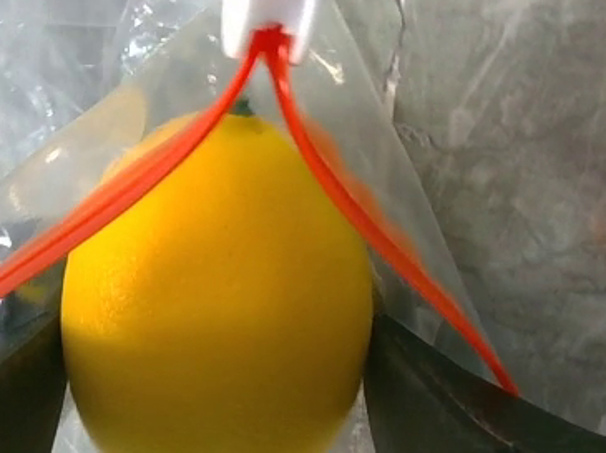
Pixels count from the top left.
**Question:** gripper aperture needed for the yellow lemon (mm)? A rough figure will do. Spell it out.
**Answer:** sixty-seven millimetres

**Question:** What's the camera depth reading for the yellow lemon (mm)? A rough figure will do. Spell it out.
**Answer:** one hundred eighteen millimetres

